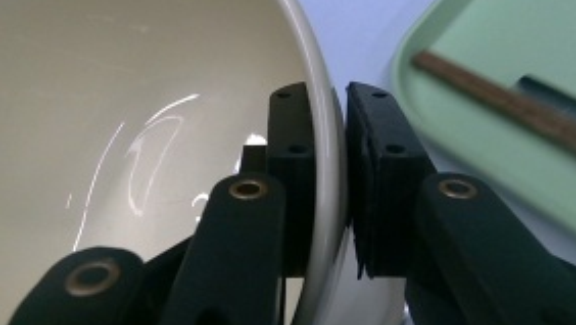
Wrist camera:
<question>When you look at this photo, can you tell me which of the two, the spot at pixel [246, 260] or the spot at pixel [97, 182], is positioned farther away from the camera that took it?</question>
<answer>spot at pixel [97, 182]</answer>
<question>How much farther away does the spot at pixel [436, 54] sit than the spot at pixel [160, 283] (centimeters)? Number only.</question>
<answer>12.0</answer>
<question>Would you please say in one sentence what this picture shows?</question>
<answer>The picture shows a black gripper with its jaws around the rim of a glossy cream bowl, beside a light green tray with a brown stick-like item and a dark item on it.</answer>
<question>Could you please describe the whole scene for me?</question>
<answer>A black gripper has its two jaws on either side of the rim of a shiny, cream-coloured bowl. To the right is a pale green tray holding a thin brown stick-like object and a dark object. The surface beneath them looks pale bluish-lavender.</answer>
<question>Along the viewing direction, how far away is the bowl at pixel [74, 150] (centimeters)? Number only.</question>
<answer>18.1</answer>
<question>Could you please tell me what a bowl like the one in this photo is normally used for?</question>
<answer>Holding or serving food</answer>
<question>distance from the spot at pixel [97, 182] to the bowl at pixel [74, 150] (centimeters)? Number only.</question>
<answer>1.6</answer>
